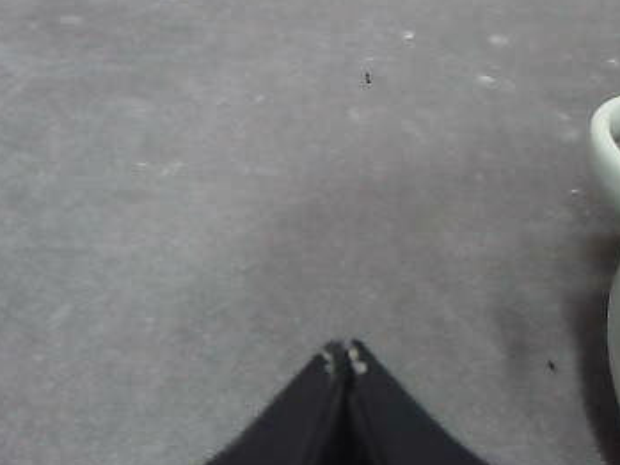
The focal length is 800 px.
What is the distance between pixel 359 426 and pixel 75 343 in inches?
8.81

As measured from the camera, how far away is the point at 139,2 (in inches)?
23.78

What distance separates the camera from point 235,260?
349mm

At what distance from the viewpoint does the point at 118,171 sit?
40.4 cm

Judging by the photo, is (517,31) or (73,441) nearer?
(73,441)

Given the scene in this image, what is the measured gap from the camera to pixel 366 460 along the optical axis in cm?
9.7

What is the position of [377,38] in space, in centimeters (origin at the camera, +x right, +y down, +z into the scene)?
(4.8, -13.9, 56.8)

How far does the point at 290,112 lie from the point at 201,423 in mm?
234

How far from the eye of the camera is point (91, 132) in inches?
17.15

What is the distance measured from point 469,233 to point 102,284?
165mm

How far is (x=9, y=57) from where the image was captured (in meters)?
0.510

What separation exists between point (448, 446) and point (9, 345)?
24.4 cm

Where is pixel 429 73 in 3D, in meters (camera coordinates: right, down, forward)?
(0.078, -0.104, 0.522)

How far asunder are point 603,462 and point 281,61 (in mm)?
341

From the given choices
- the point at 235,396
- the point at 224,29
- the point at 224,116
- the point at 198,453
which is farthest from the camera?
the point at 224,29

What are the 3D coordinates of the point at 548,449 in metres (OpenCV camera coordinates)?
(0.080, 0.073, 0.272)

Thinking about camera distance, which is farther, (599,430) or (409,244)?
(409,244)

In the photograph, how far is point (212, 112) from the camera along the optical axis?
0.462m

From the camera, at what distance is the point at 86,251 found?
0.350 m

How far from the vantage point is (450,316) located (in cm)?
32.5

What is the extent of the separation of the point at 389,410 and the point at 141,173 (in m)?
0.318

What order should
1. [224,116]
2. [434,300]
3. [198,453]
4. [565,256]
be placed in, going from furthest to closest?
[224,116] → [565,256] → [434,300] → [198,453]
